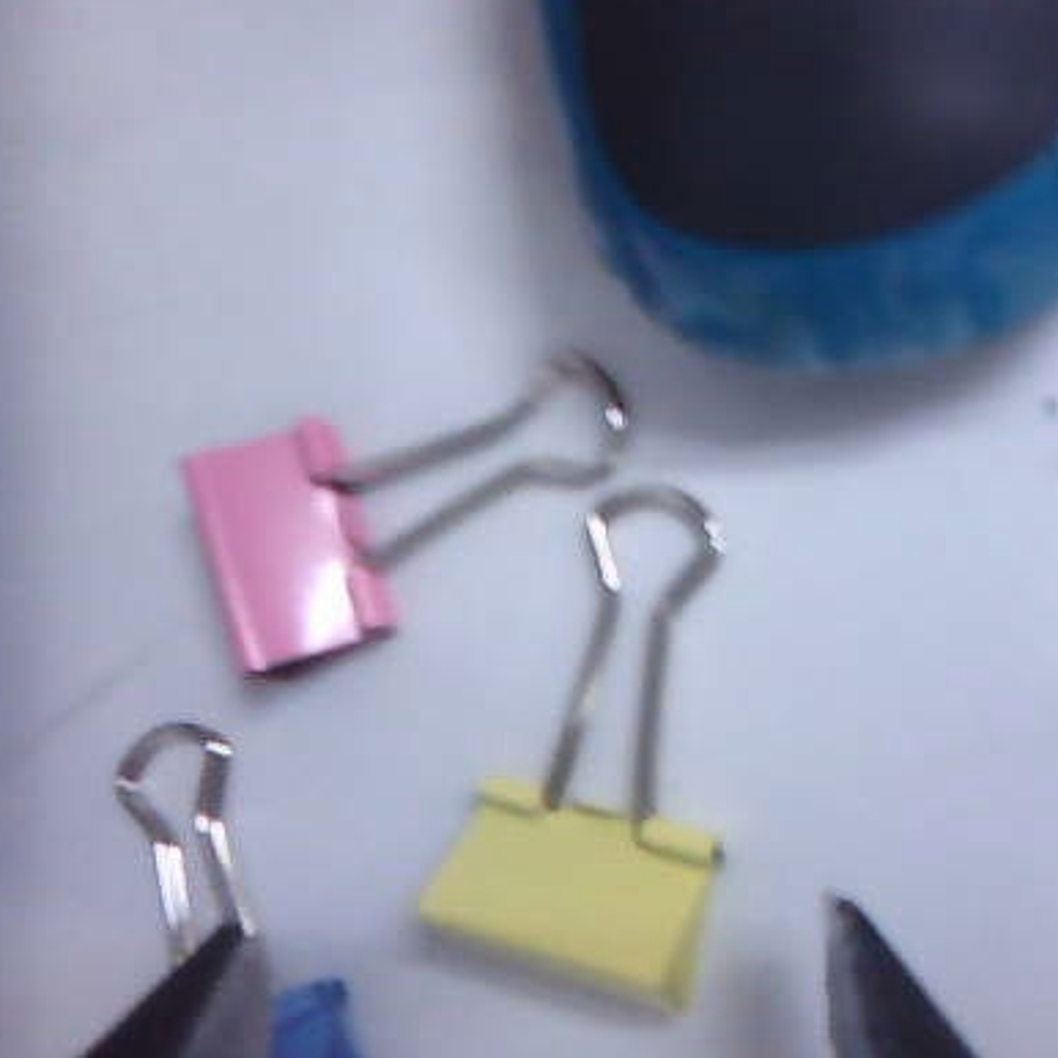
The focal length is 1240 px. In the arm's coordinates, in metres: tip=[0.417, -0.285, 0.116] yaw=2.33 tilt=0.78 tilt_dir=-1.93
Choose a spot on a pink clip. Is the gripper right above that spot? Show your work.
Pink clip: at (300, 590)
Where the gripper would land: (668, 897)
Gap right in the picture ≈ -0.042 m
Gap up in the picture ≈ 0.029 m
Picture right, in the arm's axes = (cos(yaw), sin(yaw)) = (cos(2.33), sin(2.33)) = (-0.688, 0.725)
Picture up, in the arm's axes = (-sin(yaw), cos(yaw)) = (-0.725, -0.688)
Move = gap right × picture right + gap up × picture up = -0.042 × (-0.688, 0.725) + 0.029 × (-0.725, -0.688) = (0.008, -0.050) m
Goal = tip + move = (0.417, -0.285) + (0.008, -0.050) = (0.425, -0.335) m
Distance to move = √(0.008² + (-0.050)²) = 0.051 m
Lined up (within 0.02 m)? 0.051 ≥ 0.02, so no
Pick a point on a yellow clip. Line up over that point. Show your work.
Yellow clip: at (587, 892)
Where the gripper would land: (668, 897)
Gap right in the picture ≈ -0.009 m
Gap up in the picture ≈ -0.001 m
Picture right, in the arm's axes = (cos(yaw), sin(yaw)) = (cos(2.33), sin(2.33)) = (-0.688, 0.725)
Picture up, in the arm's axes = (-sin(yaw), cos(yaw)) = (-0.725, -0.688)
Move = gap right × picture right + gap up × picture up = -0.009 × (-0.688, 0.725) + (-0.001) × (-0.725, -0.688) = (0.007, -0.006) m
Goal = tip + move = (0.417, -0.285) + (0.007, -0.006) = (0.424, -0.291) m
Distance to move = √(0.007² + (-0.006)²) = 0.009 m
Lined up before moving (within 0.02 m)? 0.009 < 0.02, so yes
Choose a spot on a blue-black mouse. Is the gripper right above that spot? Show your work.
Blue-black mouse: at (867, 34)
Where the gripper would land: (668, 897)
Gap right in the picture ≈ 0.027 m
Gap up in the picture ≈ 0.067 m
Picture right, in the arm's axes = (cos(yaw), sin(yaw)) = (cos(2.33), sin(2.33)) = (-0.688, 0.725)
Picture up, in the arm's axes = (-sin(yaw), cos(yaw)) = (-0.725, -0.688)
Move = gap right × picture right + gap up × picture up = 0.027 × (-0.688, 0.725) + 0.067 × (-0.725, -0.688) = (-0.067, -0.027) m
Goal = tip + move = (0.417, -0.285) + (-0.067, -0.027) = (0.350, -0.312) m
Distance to move = √((-0.067)² + (-0.027)²) = 0.072 m
Lined up (within 0.02 m)? 0.072 ≥ 0.02, so no
